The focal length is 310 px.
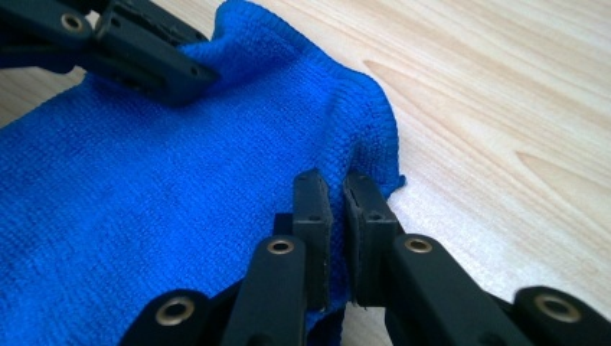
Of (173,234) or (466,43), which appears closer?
(173,234)

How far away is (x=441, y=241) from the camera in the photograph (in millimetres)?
112

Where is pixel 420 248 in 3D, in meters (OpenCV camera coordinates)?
(0.024, 0.016, 0.066)

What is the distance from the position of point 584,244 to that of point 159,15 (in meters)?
0.17

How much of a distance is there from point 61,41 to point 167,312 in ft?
0.27

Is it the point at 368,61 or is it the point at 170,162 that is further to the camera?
the point at 368,61

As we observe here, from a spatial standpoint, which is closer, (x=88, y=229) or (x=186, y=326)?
(x=186, y=326)

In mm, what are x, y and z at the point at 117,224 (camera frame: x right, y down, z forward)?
(-56, 15, 93)

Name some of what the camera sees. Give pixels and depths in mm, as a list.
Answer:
- cloth (179,195): 98 mm

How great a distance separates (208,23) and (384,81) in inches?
3.74

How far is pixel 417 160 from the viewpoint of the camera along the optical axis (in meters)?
0.13

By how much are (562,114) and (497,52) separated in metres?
0.04

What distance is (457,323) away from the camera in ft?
0.15

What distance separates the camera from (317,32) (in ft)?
0.52

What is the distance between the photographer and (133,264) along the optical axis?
8.9 centimetres

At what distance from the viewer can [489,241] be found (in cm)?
11.2

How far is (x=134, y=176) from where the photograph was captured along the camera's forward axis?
99 mm

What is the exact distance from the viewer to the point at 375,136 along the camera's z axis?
0.10 metres
